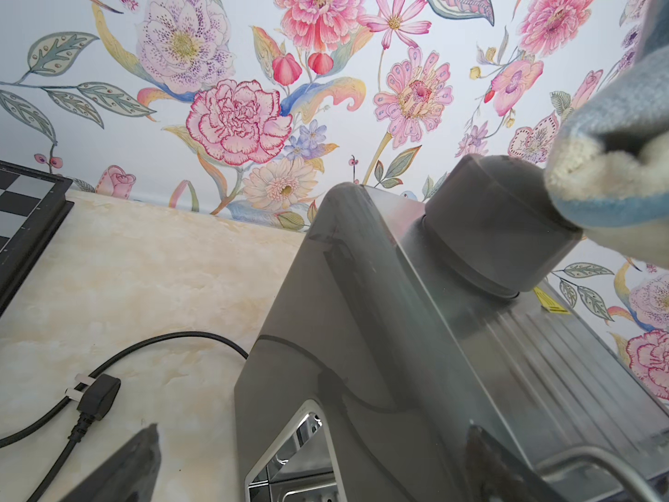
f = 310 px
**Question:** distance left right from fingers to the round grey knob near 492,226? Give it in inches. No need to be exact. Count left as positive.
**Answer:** -3

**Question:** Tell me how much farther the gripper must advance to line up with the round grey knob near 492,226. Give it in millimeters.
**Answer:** 78

